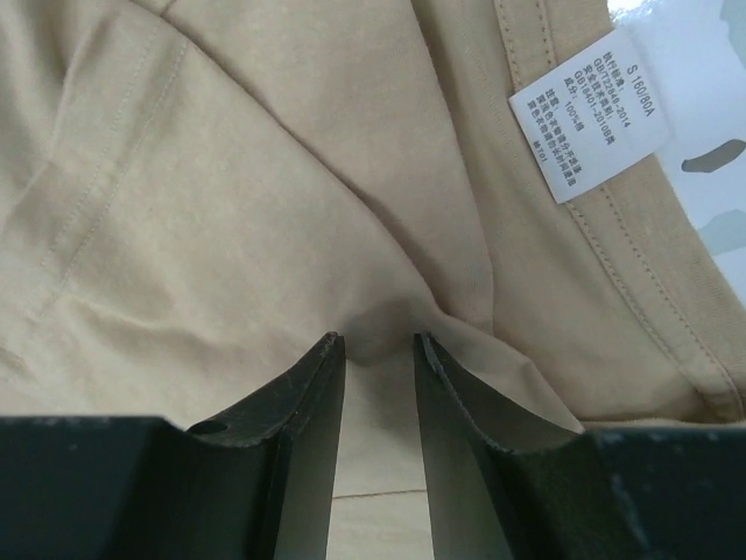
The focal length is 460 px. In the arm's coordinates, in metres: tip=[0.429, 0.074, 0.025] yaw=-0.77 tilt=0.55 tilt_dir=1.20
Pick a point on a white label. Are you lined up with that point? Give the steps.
White label: pixel (591, 119)
Where the gripper would land: (378, 340)
Gap right in the picture ≈ 0.055 m
Gap up in the picture ≈ 0.068 m
Picture right, in the arm's axes = (cos(yaw), sin(yaw)) = (cos(-0.77), sin(-0.77)) = (0.718, -0.696)
Picture up, in the arm's axes = (-sin(yaw), cos(yaw)) = (0.696, 0.718)
Move = gap right * picture right + gap up * picture up = 0.055 * (0.718, -0.696) + 0.068 * (0.696, 0.718) = (0.087, 0.011) m
New position = tip + move = (0.429, 0.074) + (0.087, 0.011) = (0.516, 0.085) m
Distance to move = sqrt(0.087^2 + 0.011^2) = 0.088 m
Lined up (within 0.02 m)? 0.088 >= 0.02, so no
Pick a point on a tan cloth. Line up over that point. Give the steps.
Tan cloth: pixel (239, 180)
Where the gripper would land: (378, 340)
Gap right in the picture ≈ -0.045 m
Gap up in the picture ≈ 0.049 m
Picture right, in the arm's axes = (cos(yaw), sin(yaw)) = (cos(-0.77), sin(-0.77)) = (0.718, -0.696)
Picture up, in the arm's axes = (-sin(yaw), cos(yaw)) = (0.696, 0.718)
Move = gap right * picture right + gap up * picture up = -0.045 * (0.718, -0.696) + 0.049 * (0.696, 0.718) = (0.002, 0.067) m
New position = tip + move = (0.429, 0.074) + (0.002, 0.067) = (0.431, 0.141) m
Distance to move = sqrt(0.002^2 + 0.067^2) = 0.067 m
Already lined up (within 0.02 m)? 0.067 >= 0.02, so no
